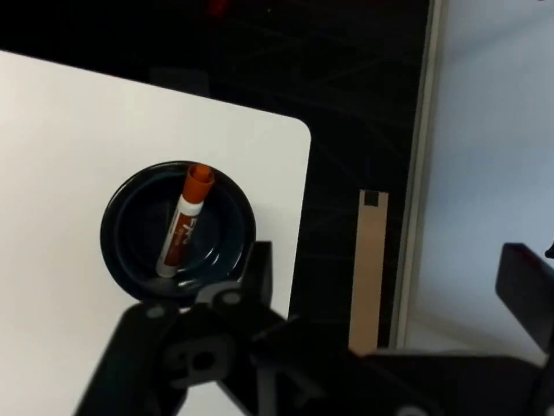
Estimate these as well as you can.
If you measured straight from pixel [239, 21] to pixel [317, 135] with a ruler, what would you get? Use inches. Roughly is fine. approximately 15 inches
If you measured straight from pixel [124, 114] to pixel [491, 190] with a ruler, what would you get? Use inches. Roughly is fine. approximately 37 inches
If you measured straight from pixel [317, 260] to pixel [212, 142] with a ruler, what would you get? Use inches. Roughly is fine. approximately 34 inches
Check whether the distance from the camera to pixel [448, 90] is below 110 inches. yes
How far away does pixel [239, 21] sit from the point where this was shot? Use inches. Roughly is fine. approximately 46 inches
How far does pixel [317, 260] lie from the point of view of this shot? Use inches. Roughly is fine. approximately 48 inches
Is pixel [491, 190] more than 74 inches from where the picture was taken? no
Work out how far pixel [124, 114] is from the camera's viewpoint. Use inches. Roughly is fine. approximately 15 inches
